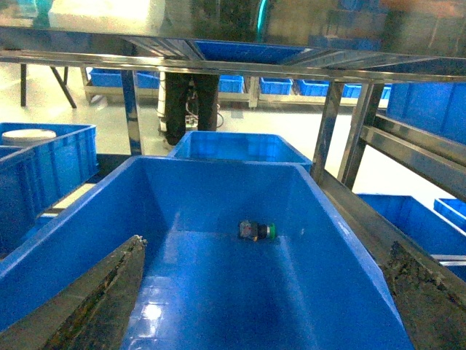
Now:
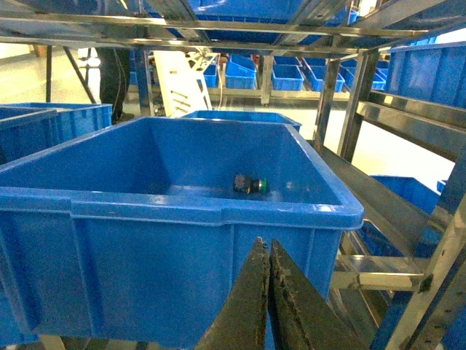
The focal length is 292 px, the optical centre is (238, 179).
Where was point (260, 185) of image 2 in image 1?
[268, 231]
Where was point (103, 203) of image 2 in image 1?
out of view
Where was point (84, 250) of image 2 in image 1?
out of view
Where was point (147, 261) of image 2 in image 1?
out of view
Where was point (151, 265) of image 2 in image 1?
out of view
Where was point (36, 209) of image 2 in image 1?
out of view
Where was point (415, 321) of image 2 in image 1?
out of view
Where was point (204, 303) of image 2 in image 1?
out of view
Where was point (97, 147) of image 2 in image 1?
[86, 218]
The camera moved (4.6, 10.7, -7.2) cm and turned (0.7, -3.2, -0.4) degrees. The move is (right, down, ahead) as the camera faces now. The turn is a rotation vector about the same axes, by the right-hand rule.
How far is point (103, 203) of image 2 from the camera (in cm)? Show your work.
In image 1: out of view, so can't triangulate
Estimated depth ≈ 22.8 cm
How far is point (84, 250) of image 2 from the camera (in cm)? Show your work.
In image 1: out of view, so can't triangulate
Estimated depth ≈ 25.6 cm
